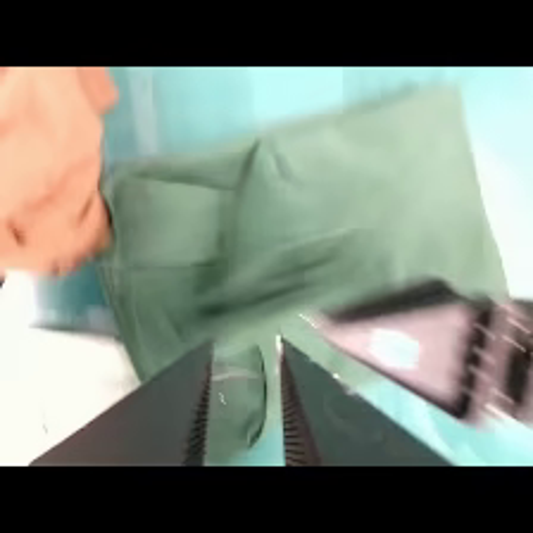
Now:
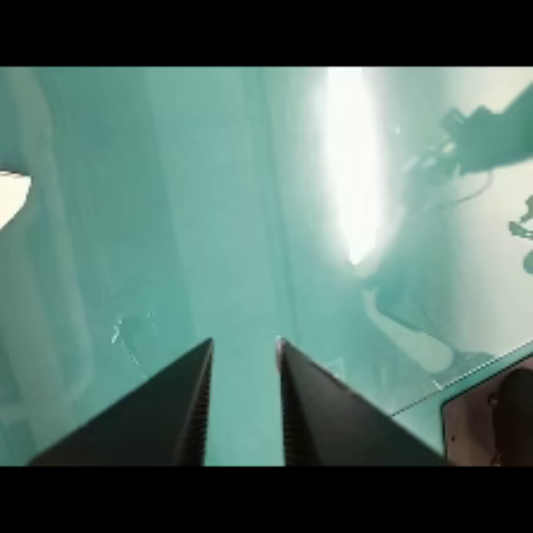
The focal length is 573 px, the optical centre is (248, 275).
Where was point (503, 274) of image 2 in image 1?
out of view
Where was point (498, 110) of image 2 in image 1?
out of view
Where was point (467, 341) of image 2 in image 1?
out of view
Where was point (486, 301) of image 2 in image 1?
out of view
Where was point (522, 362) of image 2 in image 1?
out of view
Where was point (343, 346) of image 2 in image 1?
out of view
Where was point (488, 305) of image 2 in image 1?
out of view
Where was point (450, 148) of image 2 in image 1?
out of view
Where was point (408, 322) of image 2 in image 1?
out of view
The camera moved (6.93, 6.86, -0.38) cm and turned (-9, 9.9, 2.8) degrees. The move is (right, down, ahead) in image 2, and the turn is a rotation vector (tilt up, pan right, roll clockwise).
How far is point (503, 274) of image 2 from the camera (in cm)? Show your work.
In image 1: out of view, so can't triangulate
Depth by eye: about 66.4 cm
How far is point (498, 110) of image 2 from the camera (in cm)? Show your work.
In image 1: out of view, so can't triangulate
Depth by eye: about 61.6 cm
